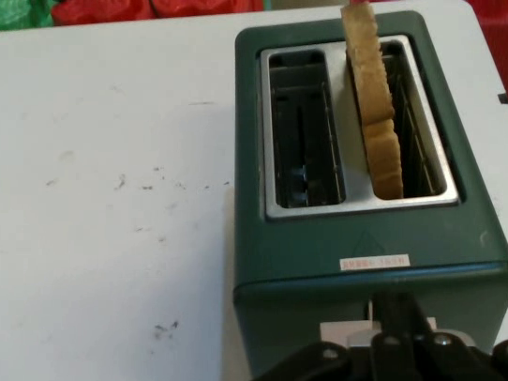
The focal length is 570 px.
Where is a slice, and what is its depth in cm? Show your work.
Position in the image: (373, 102)
Edges: (357, 102), (390, 96)
Span in pixels = √((390 − 357)² + (102 − 96)²) = 34 px
Real span ≈ 1.5 cm
Depth = focal length × real span ÷ span in pixels = 570 × 1.5 ÷ 34 = 25.1 cm
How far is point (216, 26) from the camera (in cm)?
63.6
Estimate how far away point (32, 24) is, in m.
0.804
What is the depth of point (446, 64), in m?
0.570
